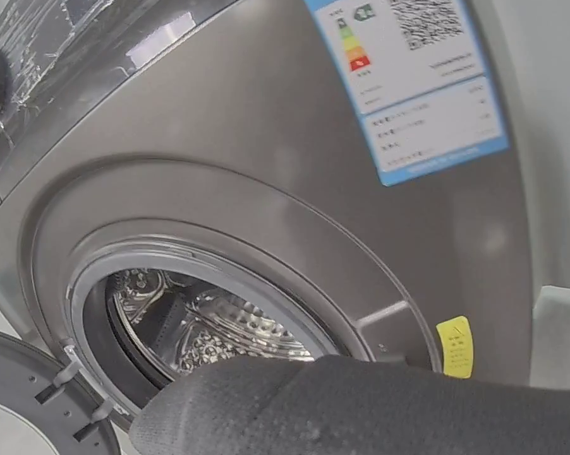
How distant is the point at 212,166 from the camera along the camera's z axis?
19.1cm

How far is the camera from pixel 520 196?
6.12 inches

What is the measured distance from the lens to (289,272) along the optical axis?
0.219 m

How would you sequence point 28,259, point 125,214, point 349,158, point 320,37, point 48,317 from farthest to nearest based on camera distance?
point 48,317 → point 28,259 → point 125,214 → point 349,158 → point 320,37

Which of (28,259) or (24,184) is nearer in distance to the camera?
(24,184)

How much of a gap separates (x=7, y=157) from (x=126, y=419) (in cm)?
39.4

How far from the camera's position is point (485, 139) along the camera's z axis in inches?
5.86

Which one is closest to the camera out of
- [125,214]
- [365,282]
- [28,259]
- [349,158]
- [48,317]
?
[349,158]

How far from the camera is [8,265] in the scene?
29.4 centimetres

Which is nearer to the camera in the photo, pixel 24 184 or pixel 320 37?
pixel 320 37

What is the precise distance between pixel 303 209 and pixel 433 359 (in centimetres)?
13.9

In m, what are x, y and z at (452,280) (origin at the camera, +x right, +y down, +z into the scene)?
(0.098, 0.029, 0.183)

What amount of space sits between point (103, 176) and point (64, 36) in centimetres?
10.0

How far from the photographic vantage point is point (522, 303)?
0.177 metres

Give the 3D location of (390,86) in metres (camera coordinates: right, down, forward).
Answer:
(0.050, -0.067, 0.150)

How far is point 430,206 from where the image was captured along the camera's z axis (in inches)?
6.66

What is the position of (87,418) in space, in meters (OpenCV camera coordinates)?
(-0.255, 0.249, 0.336)

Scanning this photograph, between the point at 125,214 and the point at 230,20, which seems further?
the point at 125,214

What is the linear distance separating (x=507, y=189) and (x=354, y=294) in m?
0.109

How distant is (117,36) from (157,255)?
151 millimetres

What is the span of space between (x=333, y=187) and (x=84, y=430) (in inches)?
17.19

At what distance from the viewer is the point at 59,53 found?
164 mm

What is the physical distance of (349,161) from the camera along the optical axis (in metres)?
0.170
